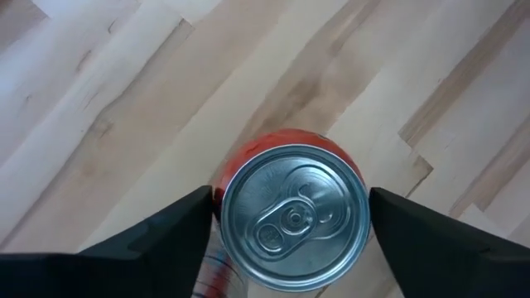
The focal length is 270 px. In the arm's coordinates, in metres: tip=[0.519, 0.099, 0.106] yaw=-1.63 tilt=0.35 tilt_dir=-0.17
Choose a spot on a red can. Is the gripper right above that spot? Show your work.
Red can: pixel (291, 195)
Spot straight below the gripper: (292, 198)
Offset right in the picture ≈ -0.002 m
Offset up in the picture ≈ 0.004 m
Picture right, in the arm's axes = (cos(yaw), sin(yaw)) = (cos(-1.63), sin(-1.63)) = (-0.059, -0.998)
Picture up, in the arm's axes = (-sin(yaw), cos(yaw)) = (0.998, -0.059)
Move = offset right × picture right + offset up × picture up = -0.002 × (-0.059, -0.998) + 0.004 × (0.998, -0.059) = (0.004, 0.002) m
Target = tip + move = (0.519, 0.099) + (0.004, 0.002) = (0.523, 0.101) m
Length of the move = √(0.004² + 0.002²) = 0.004 m
Lined up (within 0.02 m)? 0.004 < 0.02, so yes
